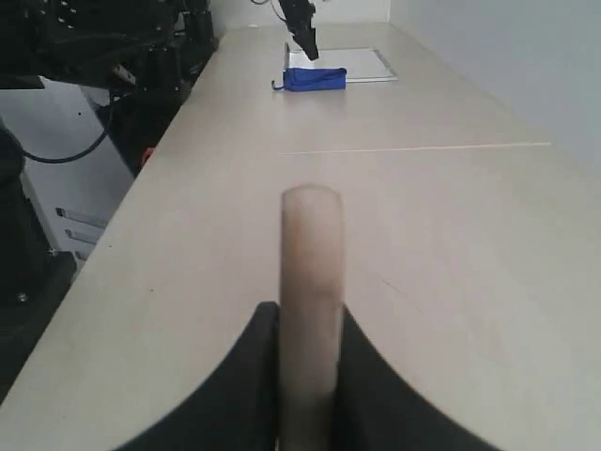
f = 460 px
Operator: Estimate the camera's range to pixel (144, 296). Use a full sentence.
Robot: The z-distance from the camera to pixel (144, 296) is 49cm.
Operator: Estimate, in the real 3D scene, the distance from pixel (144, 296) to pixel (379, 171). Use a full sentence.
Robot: The estimated distance from pixel (379, 171) to pixel (144, 296) is 41cm.
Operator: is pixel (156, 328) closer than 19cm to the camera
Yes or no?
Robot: no
